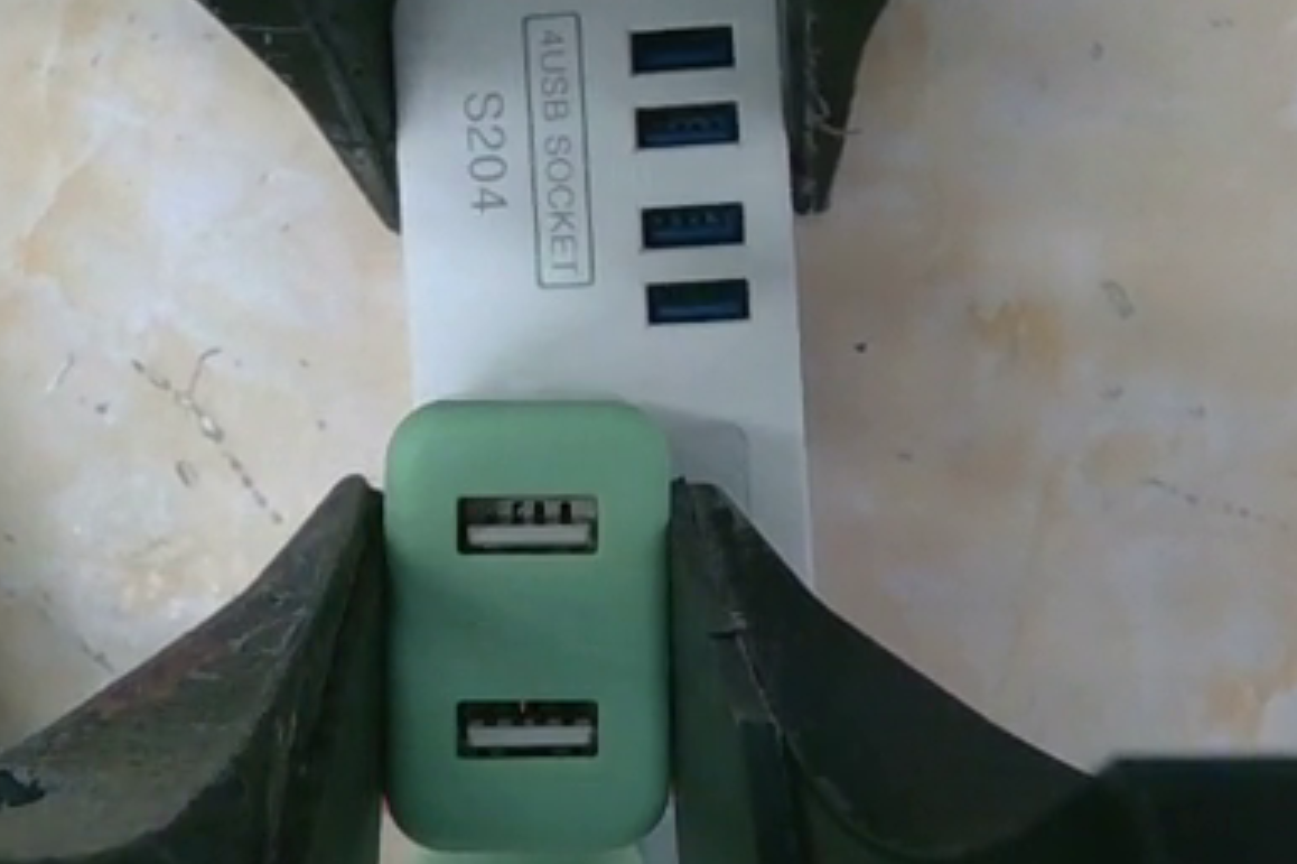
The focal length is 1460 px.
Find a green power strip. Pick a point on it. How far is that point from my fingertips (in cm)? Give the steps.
Where the fingertips would meet: pixel (547, 510), depth ≈ 14.9 cm
Green power strip: pixel (529, 482), depth ≈ 12.8 cm
Forward = object depth − fingertip depth = 12.8 − 14.9 = -2.1 cm
Right of the fingertips ≈ -0.1 cm
Down from the fingertips ≈ -0.5 cm
Distance = √(forward² + right² + down²) = √((-2.1)² + (-0.1)² + (-0.5)²) = 2.2 cm
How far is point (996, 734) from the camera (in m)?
0.083
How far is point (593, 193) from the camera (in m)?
0.179
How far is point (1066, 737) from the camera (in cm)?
20.8
